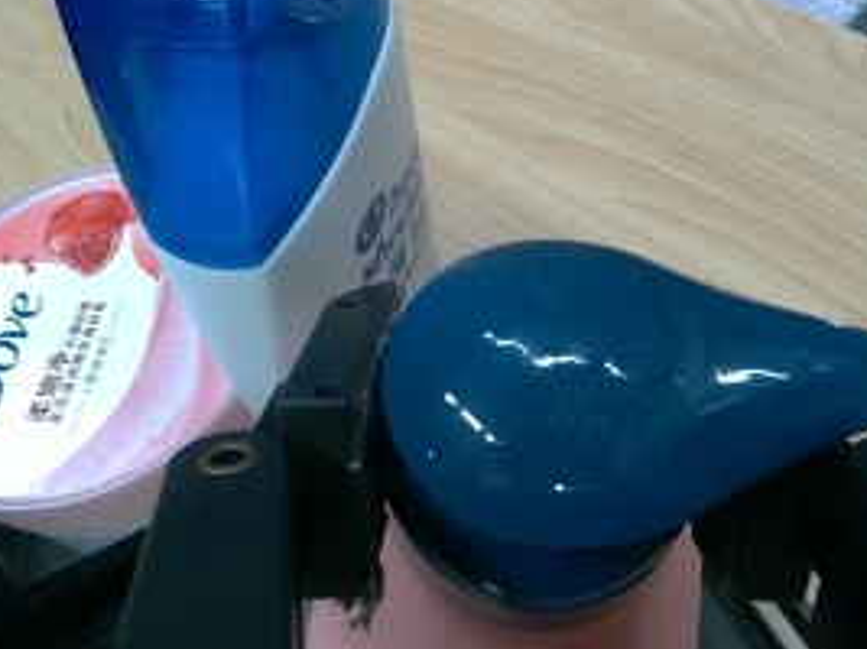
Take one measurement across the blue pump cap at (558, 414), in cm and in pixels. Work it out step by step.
Real size ≈ 4.5 cm
Endpoints: (397, 514), (745, 299)
Size in pixels = √((745 - 397)² + (514 - 299)²) = 409 px
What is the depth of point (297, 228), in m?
0.10
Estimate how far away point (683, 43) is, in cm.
31.4
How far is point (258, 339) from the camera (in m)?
0.11
